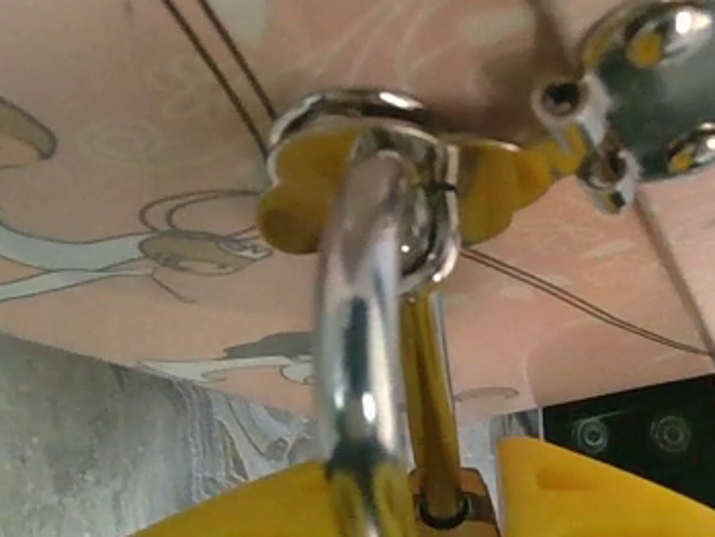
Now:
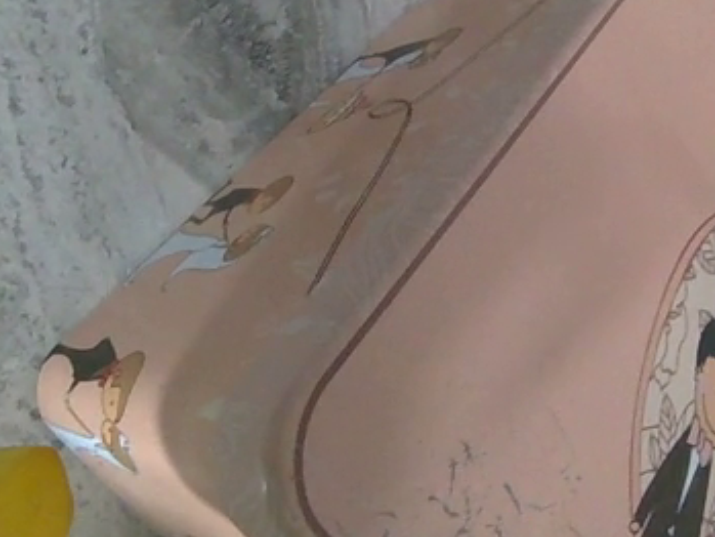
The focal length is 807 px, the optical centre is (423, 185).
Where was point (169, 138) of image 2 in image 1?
out of view
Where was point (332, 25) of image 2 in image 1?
out of view
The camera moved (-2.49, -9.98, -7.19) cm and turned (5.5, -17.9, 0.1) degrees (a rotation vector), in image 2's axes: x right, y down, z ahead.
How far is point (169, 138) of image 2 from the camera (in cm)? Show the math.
In image 1: out of view, so can't triangulate
Estimated depth ≈ 18.7 cm
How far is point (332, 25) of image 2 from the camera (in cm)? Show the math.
In image 1: out of view, so can't triangulate
Estimated depth ≈ 22.6 cm
